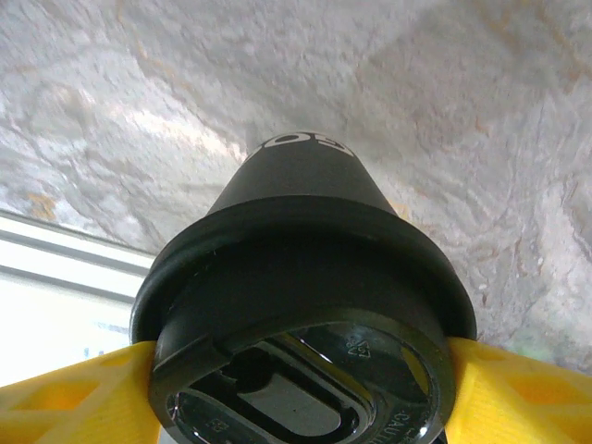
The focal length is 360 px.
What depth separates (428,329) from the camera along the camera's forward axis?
7.1 cm

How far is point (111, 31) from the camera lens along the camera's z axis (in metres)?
0.166

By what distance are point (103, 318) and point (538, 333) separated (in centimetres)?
33.9

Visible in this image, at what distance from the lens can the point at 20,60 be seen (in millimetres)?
171

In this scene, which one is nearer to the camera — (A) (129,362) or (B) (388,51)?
(A) (129,362)

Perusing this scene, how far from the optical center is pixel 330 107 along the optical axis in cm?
18.8

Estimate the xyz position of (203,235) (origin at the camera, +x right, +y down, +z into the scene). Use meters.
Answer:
(-0.020, 0.003, 0.076)

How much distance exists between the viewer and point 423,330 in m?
0.069

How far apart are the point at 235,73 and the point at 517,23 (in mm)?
137

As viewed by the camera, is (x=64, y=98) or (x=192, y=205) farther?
(x=192, y=205)

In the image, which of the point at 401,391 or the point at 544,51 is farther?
the point at 544,51

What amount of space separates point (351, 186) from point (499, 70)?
0.431 feet

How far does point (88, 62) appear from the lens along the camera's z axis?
17.2cm

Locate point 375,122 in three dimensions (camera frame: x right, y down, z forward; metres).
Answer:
(0.042, -0.053, 0.193)

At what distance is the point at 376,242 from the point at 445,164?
0.154 meters

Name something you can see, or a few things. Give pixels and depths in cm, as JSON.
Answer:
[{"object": "takeout coffee", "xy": [296, 185], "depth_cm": 9.6}, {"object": "round black lid", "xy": [305, 370], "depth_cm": 7.5}]

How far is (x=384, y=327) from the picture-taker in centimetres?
6.7

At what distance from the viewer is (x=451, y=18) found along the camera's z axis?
0.168m
